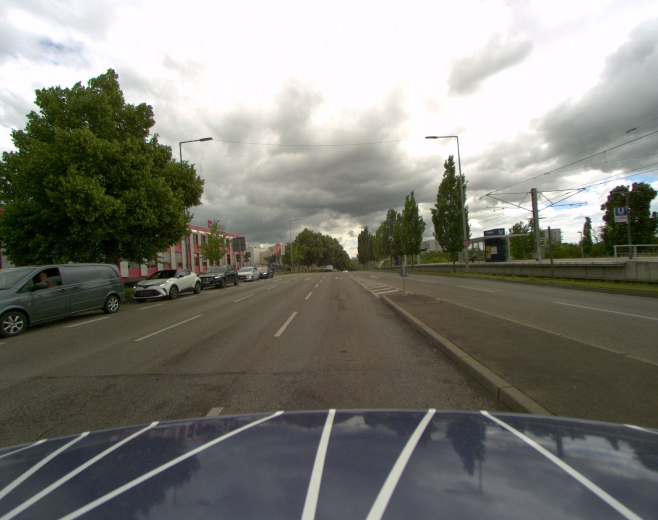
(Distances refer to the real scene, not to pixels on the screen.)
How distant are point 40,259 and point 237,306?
9451 mm

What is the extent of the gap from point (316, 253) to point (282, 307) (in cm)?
6398

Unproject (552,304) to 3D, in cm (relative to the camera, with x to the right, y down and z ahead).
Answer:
(725, 144, 946)

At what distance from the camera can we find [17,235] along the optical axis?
1281cm

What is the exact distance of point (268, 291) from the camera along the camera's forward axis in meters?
17.7

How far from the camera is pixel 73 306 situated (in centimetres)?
914

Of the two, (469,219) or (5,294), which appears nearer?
(5,294)

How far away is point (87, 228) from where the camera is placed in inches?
517

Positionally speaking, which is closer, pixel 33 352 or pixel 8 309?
pixel 33 352

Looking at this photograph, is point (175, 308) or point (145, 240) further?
point (145, 240)

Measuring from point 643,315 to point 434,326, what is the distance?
5.83 m

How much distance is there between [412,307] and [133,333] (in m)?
7.68

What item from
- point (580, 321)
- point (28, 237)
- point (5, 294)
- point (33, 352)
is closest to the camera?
point (33, 352)

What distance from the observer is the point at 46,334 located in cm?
821

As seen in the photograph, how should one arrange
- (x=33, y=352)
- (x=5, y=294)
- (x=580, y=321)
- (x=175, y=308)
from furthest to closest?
1. (x=175, y=308)
2. (x=5, y=294)
3. (x=580, y=321)
4. (x=33, y=352)

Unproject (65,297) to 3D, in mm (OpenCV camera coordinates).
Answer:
(-7839, 1128, 8904)

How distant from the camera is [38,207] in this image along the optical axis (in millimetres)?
13490

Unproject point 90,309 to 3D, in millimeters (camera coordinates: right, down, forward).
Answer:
(-7730, 1611, 9711)

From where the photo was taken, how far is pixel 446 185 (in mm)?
25853

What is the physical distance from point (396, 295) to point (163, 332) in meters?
9.14

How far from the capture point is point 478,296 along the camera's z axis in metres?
11.9

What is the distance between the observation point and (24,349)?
6.50m

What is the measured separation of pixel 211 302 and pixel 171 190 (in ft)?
28.6
